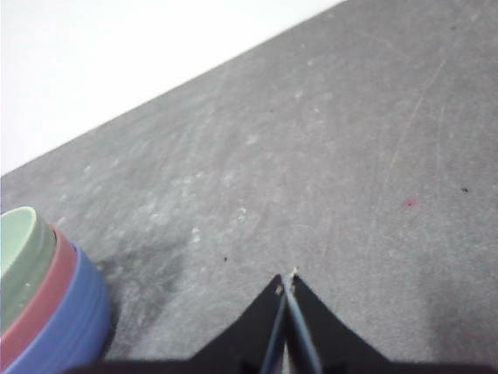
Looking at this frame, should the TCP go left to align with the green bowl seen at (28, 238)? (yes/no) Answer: Yes
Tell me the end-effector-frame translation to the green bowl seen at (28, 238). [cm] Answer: Left by 17.2cm, down by 4.2cm and forward by 12.5cm
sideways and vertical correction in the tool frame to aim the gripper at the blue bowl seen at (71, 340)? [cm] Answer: Left by 15.1cm and down by 11.4cm
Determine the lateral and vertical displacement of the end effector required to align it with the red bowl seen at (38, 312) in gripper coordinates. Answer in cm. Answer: Left by 16.2cm and down by 8.4cm
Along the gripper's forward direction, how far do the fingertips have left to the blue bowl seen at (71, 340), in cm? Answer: About 11.0cm
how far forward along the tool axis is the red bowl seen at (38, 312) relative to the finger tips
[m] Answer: About 0.101m
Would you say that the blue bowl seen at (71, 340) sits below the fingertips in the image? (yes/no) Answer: Yes
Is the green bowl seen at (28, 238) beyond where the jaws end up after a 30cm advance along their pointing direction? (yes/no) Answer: No
